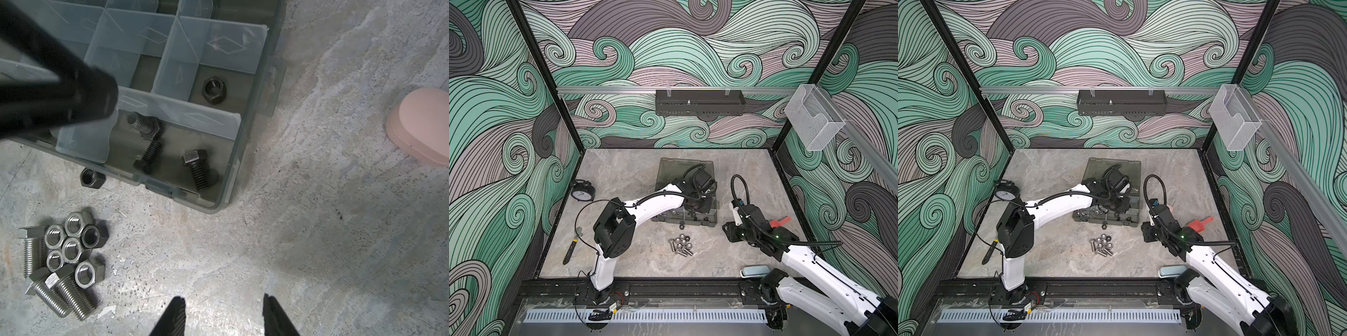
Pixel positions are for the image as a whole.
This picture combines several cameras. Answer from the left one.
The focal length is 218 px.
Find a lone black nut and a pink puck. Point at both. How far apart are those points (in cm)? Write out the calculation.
Lone black nut: at (92, 178), depth ≈ 23.0 cm
Pink puck: at (439, 126), depth ≈ 15.1 cm
Offset across the image ≈ 29.0 cm
Depth offset = 23.0 − 15.1 = 7.9 cm
Straight-line distance = √(offset across the image² + depth offset²) = √(29.0² + 7.9²) = 30.1 cm
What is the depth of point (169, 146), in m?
0.221
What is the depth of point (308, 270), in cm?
17.9
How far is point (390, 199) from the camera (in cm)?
17.4
